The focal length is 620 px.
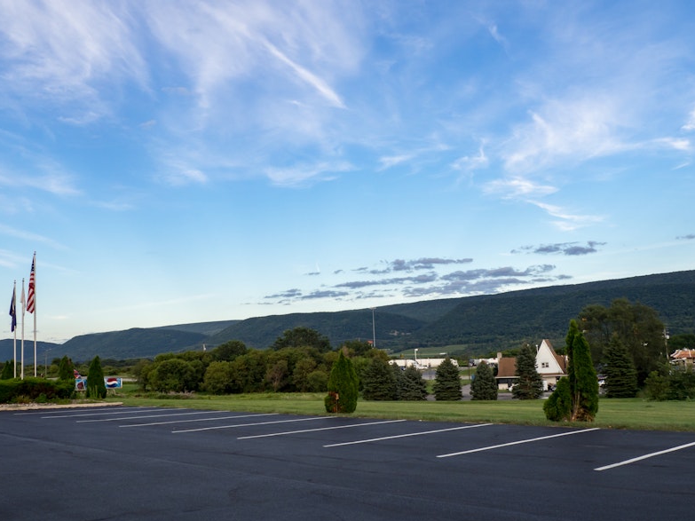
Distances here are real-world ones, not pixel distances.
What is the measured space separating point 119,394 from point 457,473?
45427mm

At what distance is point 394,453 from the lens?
1158 centimetres

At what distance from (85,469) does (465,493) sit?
21.1 feet

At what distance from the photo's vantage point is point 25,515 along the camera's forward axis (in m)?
7.10

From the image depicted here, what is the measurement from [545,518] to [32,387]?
29.0 m

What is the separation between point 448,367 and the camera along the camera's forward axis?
62803 millimetres

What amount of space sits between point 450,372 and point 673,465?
53763 mm

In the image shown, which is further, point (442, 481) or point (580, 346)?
point (580, 346)

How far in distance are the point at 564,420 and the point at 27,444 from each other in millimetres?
13023

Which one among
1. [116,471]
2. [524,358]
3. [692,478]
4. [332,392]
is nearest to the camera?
[692,478]

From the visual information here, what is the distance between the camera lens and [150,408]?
2660cm

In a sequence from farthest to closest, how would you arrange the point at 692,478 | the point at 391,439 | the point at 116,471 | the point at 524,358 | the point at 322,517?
1. the point at 524,358
2. the point at 391,439
3. the point at 116,471
4. the point at 692,478
5. the point at 322,517

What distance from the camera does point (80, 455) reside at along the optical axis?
12.2 m

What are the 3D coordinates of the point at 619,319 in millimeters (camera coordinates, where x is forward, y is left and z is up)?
(77934, -34129, -7470)

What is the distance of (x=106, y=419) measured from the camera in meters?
21.3

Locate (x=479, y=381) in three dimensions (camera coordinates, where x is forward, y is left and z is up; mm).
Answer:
(62988, -13427, -12279)

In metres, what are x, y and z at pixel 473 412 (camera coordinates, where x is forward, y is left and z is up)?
(20.40, -4.14, -5.00)

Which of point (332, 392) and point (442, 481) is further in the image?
point (332, 392)

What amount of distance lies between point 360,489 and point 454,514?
71.3 inches

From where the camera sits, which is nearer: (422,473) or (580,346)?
(422,473)

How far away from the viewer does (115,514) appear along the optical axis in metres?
7.10

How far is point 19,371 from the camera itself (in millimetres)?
64560

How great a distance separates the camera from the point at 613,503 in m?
7.16
